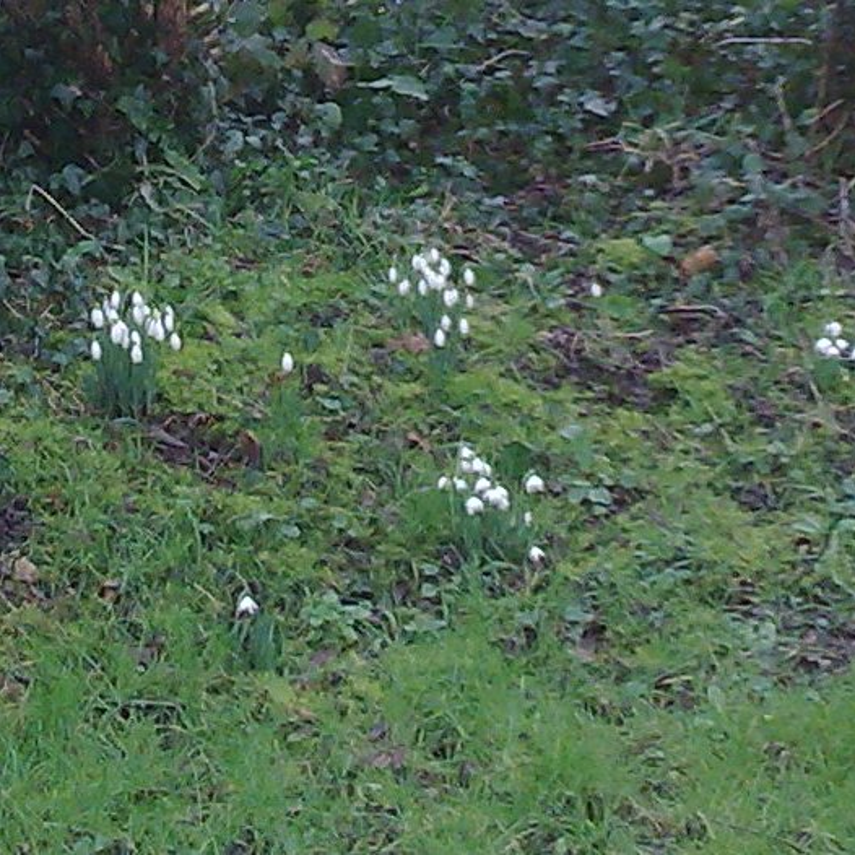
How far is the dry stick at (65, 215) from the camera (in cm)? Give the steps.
Edge pixels: (26, 200), (95, 238)
Physical span: about 25.6 cm
Apparent span = sqrt((95 - 26)^2 + (238 - 200)^2) = 79 px
Focal length: about 1920 px
Depth = focal length * physical span / apparent span = 1920 * 25.6 / 79 = 622.2 cm
